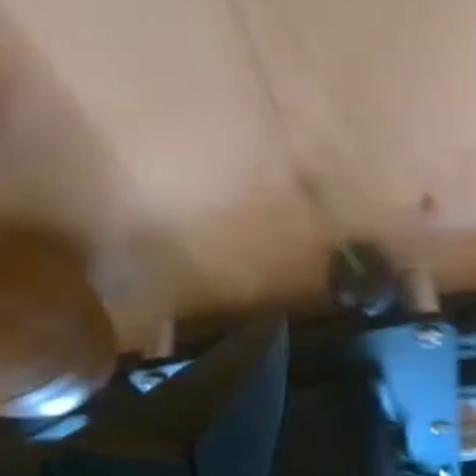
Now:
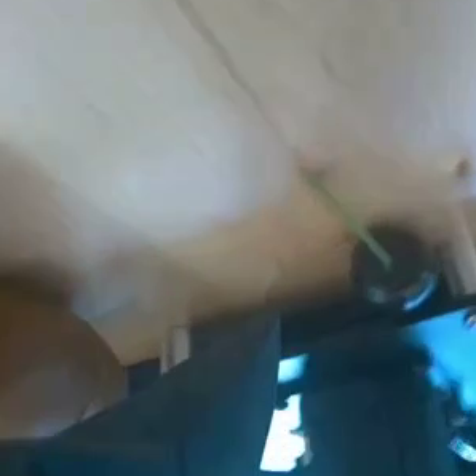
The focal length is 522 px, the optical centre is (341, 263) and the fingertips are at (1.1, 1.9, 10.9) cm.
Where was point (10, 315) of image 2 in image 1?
[37, 264]
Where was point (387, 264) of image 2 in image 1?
[358, 272]
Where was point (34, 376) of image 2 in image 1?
[47, 313]
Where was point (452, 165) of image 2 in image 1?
[419, 199]
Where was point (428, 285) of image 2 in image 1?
[389, 297]
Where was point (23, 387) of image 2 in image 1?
[37, 320]
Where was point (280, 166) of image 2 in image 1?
[284, 172]
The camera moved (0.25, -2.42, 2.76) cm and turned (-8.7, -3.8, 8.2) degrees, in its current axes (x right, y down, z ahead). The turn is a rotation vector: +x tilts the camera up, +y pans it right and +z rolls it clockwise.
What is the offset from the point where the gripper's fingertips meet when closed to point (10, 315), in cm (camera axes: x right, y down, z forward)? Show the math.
Match in image 1: (37, 264)
Lens distortion: small
With the camera's turn undone = (37, 264) rotated by (8.7, 3.8, -8.2) degrees = (78, 226)
Disparity in y = 226 − 315 = -89 px
Pixels from centre = 226 − 263 = -37 px
Depth = (focal length × move down − pixels from centre × move ahead) ÷ disparity = (522 × (-2.42) − (-37) × 2.76) ÷ (-89) = (-1263.24 − (-102.12)) ÷ (-89) = -1161.12 ÷ (-89) = 13.0 cm
Right of the camera = (x − centre x) × depth ÷ focal length = (10 − 341) × 13.0 ÷ 522 = -8.2 cm
Down from the camera = (y − centre y) × depth ÷ focal length = (315 − 263) × 13.0 ÷ 522 = 1.3 cm
From the fingertips = (right, down, depth) − fingertips = (-8.2, 1.3, 13.0) − (1.1, 1.9, 10.9) = (-9.3, -0.6, 2.1) cm
Between the fingers? no
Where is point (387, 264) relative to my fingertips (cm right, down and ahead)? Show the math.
Match in image 1: (358, 272)
Lens distortion: small
With the camera's turn undone = (358, 272) rotated by (8.7, 3.8, -8.2) degrees = (388, 187)
Disparity in y = 187 − 264 = -77 px
Pixels from centre = 187 − 263 = -76 px
Depth = (focal length × move down − pixels from centre × move ahead) ÷ disparity = (522 × (-2.42) − (-76) × 2.76) ÷ (-77) = (-1263.24 − (-209.76)) ÷ (-77) = -1053.48 ÷ (-77) = 13.7 cm
Right of the camera = (x − centre x) × depth ÷ focal length = (387 − 341) × 13.7 ÷ 522 = 1.2 cm
Down from the camera = (y − centre y) × depth ÷ focal length = (264 − 263) × 13.7 ÷ 522 = 0.0 cm
From the fingertips = (right, down, depth) − fingertips = (1.2, 0.0, 13.7) − (1.1, 1.9, 10.9) = (0.1, -1.9, 2.8) cm
Between the fingers? no
